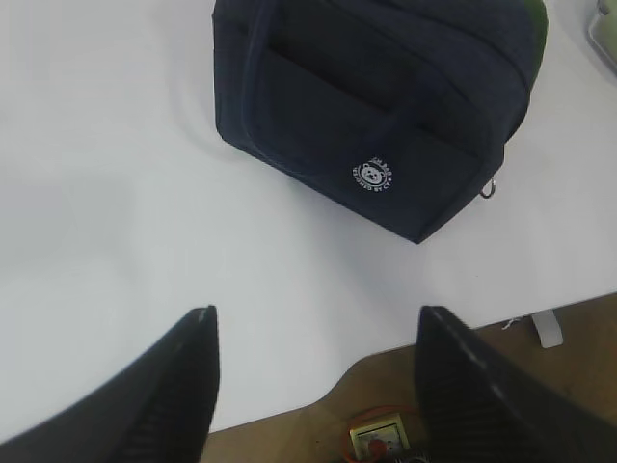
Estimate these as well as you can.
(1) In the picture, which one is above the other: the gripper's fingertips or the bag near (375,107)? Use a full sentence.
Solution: The bag near (375,107) appears above the gripper's fingertips in the picture.
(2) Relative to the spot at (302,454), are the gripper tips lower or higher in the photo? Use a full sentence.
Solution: In the photo, the gripper tips appear higher than the spot at (302,454).
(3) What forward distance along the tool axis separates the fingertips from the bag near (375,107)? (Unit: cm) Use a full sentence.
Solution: Along where the gripper points, the separation between its tips and the bag near (375,107) is 24.6 cm.
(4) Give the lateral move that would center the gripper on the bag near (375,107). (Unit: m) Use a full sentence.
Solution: Measured left/right from the fingertips, the bag near (375,107) sits 0.043 m right.
